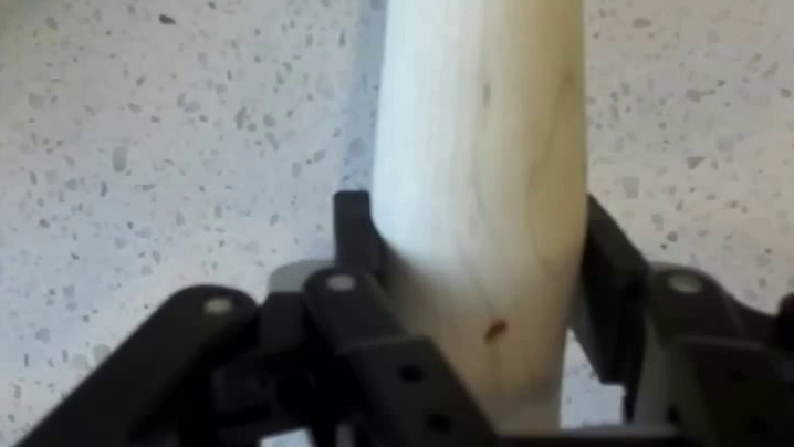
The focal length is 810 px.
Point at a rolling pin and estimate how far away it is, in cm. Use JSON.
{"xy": [481, 151], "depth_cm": 14.6}
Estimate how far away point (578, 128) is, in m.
0.152
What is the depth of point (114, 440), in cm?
9.1
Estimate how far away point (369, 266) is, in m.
0.139
